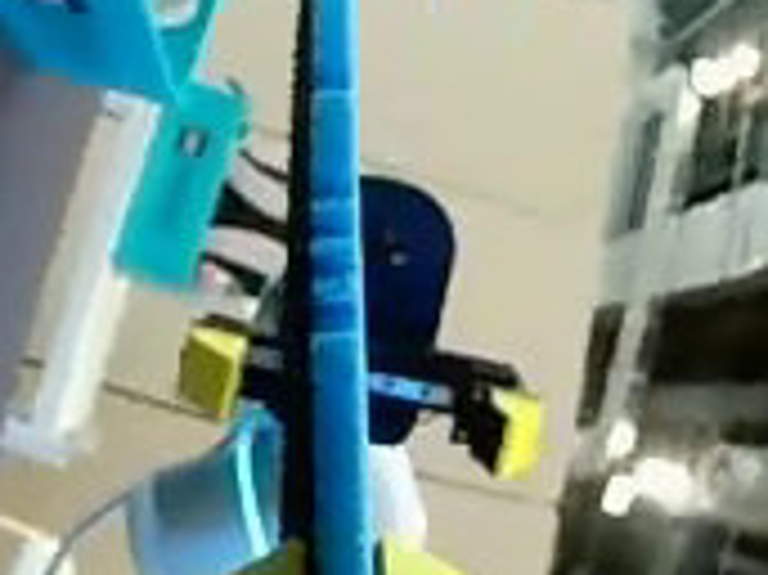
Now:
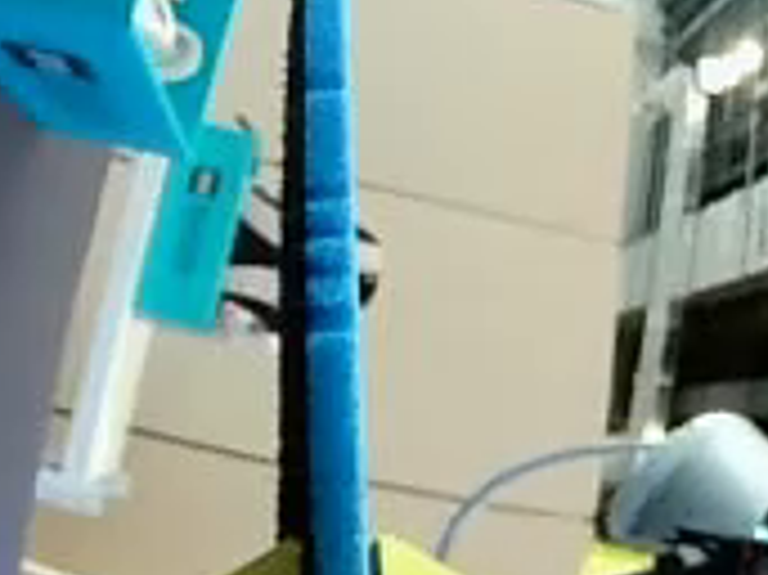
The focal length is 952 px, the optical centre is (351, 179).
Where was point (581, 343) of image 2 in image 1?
[558, 334]
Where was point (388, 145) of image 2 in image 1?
[382, 126]
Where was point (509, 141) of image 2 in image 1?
[499, 125]
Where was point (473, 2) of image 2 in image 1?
out of view
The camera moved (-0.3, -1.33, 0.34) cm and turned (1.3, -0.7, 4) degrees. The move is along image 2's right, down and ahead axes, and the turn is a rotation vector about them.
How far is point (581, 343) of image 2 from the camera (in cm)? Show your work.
Match in image 1: (558, 334)
Lens distortion: small
With the camera's turn undone = (558, 334) rotated by (-1.3, 0.7, -4) degrees = (582, 341)
Parallax in y = 341 - 343 = -2 px, too small to triangulate
Estimated depth ≈ 247.8 cm
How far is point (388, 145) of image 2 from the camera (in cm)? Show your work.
Match in image 1: (382, 126)
Lens distortion: small
With the camera's turn undone = (382, 126) rotated by (-1.3, 0.7, -4) degrees = (391, 145)
Parallax in x = 391 - 388 = 3 px, too small to triangulate
Estimated depth ≈ 262.8 cm
